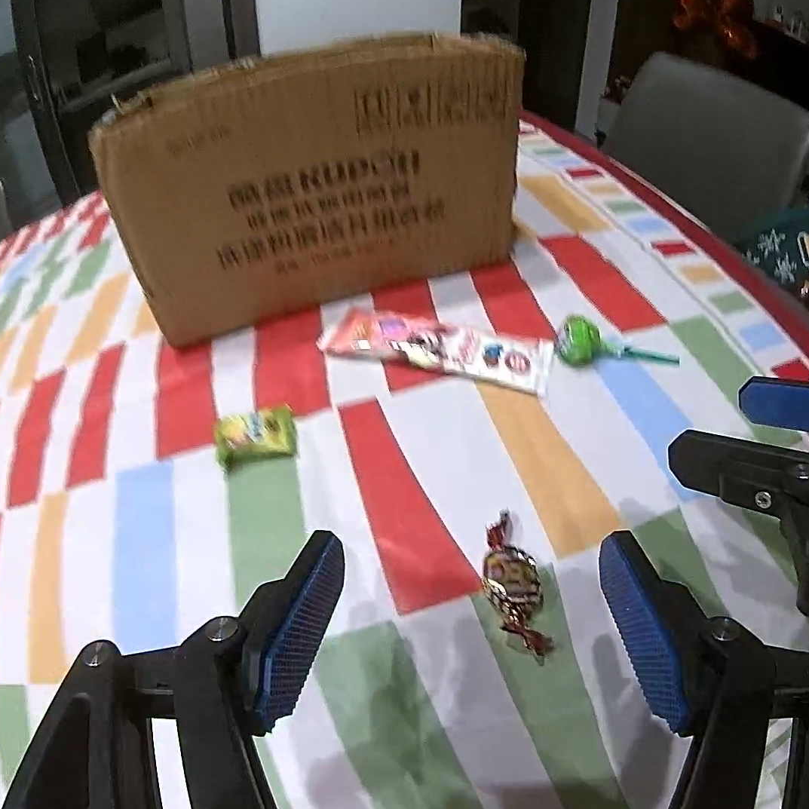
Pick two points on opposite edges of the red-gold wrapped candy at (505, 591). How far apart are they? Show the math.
Actual size ~ 2.2 cm
Opposite edges: (487, 598), (541, 580)
Apparent size = sqrt((541 - 487)**2 + (598 - 580)**2) = 57 px
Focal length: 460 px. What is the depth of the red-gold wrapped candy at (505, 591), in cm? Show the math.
Depth = focal length * actual size / apparent size = 460 * 2.2 / 57 = 17.8 cm
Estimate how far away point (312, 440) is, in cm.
21.9
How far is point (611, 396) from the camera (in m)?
0.242
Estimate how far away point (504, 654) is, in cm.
16.2
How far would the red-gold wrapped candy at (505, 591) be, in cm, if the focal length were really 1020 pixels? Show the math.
Depth = focal length * actual size / apparent size = 1020 * 2.2 / 57 = 39.4 cm
